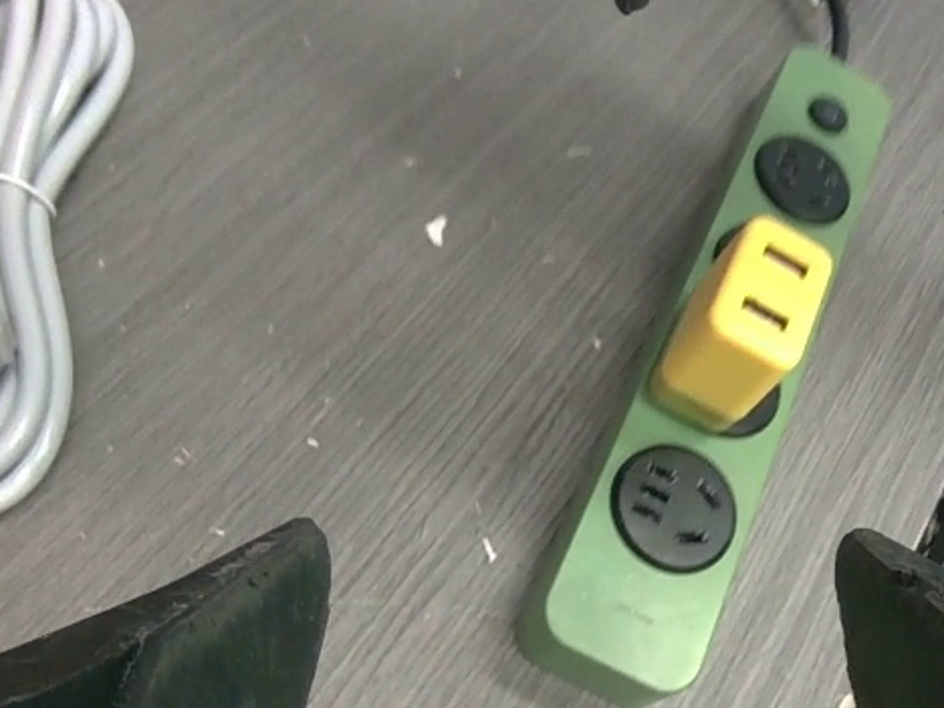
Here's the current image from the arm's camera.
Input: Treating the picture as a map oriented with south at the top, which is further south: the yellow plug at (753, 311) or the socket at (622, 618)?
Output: The yellow plug.
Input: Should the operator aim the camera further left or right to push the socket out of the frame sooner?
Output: Left.
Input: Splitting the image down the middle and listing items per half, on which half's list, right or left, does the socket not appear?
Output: Left.
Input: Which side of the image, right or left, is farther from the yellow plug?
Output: Left.
